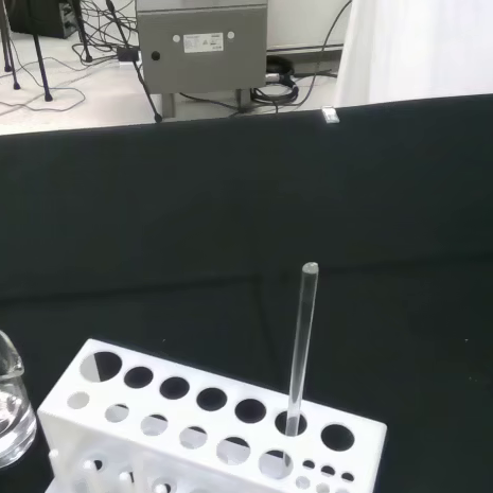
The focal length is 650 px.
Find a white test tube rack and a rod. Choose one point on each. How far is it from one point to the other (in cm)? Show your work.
White test tube rack: at (139, 437), depth ≈ 42.9 cm
Rod: at (311, 269), depth ≈ 31.2 cm
Gap across the image ≈ 14.9 cm
Depth gap = 42.9 − 31.2 = 11.7 cm
Total distance = √(gap across the image² + depth gap²) = √(14.9² + 11.7²) = 18.9 cm
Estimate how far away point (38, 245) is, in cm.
72.7
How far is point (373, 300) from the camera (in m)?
0.644
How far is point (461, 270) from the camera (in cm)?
67.4
